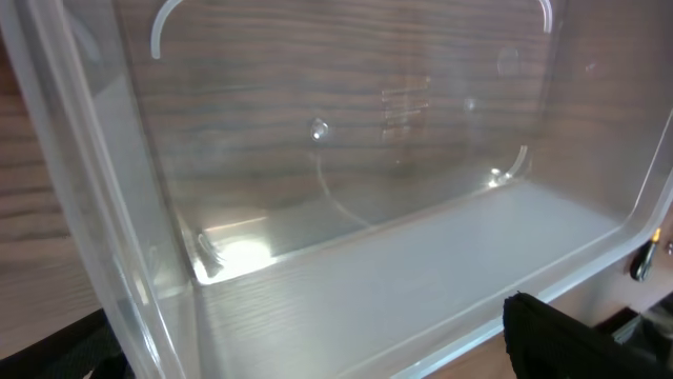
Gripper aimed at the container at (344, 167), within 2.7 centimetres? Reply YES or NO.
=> YES
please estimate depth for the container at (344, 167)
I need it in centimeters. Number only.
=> 22.1
